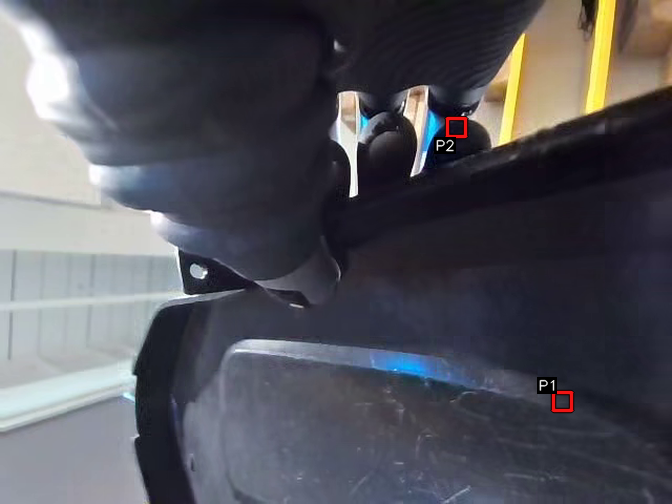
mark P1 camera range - 3 inches
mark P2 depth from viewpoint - 4 inches
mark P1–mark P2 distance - 3 inches
